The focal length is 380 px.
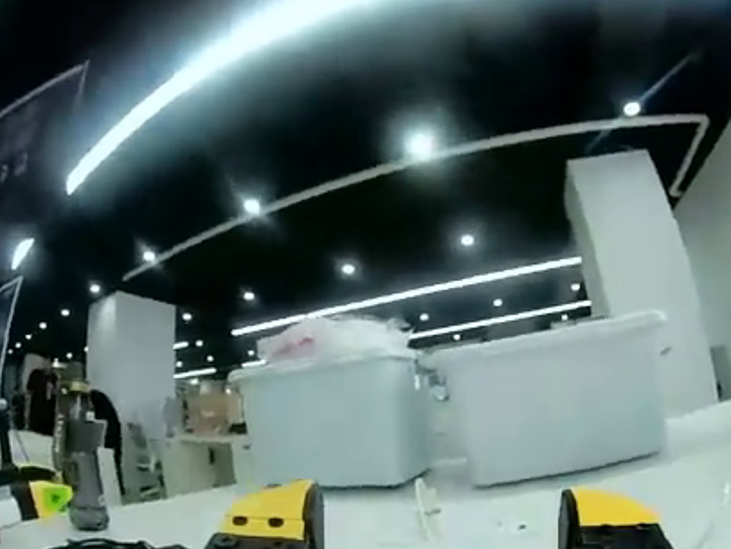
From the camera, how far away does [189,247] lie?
4.290 metres

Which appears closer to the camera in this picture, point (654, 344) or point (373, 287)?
point (654, 344)

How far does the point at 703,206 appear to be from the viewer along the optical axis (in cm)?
269.4

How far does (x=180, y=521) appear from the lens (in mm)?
476

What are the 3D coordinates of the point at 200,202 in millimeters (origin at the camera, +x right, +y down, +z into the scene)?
(-1693, -735, 3569)

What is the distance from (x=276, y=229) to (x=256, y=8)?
8.622 ft

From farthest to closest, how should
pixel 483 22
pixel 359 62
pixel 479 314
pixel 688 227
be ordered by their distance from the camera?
1. pixel 479 314
2. pixel 688 227
3. pixel 359 62
4. pixel 483 22

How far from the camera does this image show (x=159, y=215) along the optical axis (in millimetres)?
3643

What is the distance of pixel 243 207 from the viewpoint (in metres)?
3.726

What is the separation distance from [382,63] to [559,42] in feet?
3.836

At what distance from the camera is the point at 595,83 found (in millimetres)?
2168

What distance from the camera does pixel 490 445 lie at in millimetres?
548

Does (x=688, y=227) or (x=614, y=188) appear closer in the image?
(x=614, y=188)

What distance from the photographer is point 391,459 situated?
659 mm

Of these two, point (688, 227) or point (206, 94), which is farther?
point (688, 227)

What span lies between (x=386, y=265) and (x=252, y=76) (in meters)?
3.133

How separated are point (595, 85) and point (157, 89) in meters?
2.921

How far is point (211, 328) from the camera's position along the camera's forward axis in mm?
5760

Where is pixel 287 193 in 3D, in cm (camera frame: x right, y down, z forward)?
(-76.9, -77.3, 356.4)

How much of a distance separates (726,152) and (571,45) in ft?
5.921

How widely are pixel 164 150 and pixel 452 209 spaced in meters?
2.882

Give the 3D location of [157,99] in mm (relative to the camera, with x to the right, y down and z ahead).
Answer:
(-1301, -1040, 1869)

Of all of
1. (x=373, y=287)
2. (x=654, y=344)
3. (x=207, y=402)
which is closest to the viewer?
(x=654, y=344)
